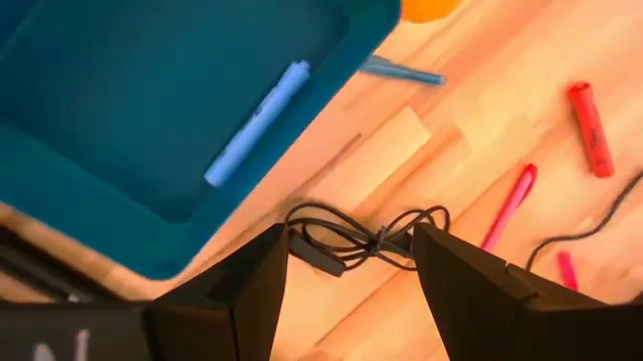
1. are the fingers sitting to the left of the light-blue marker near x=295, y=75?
nope
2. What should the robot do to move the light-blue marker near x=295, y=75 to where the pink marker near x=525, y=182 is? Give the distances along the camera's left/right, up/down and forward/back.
right: 24.0 cm, then down: 8.3 cm, then forward: 9.5 cm
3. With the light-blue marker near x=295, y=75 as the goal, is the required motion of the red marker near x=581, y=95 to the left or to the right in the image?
left
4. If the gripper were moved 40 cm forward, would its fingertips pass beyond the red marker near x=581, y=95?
yep
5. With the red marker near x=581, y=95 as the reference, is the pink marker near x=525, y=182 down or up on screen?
down
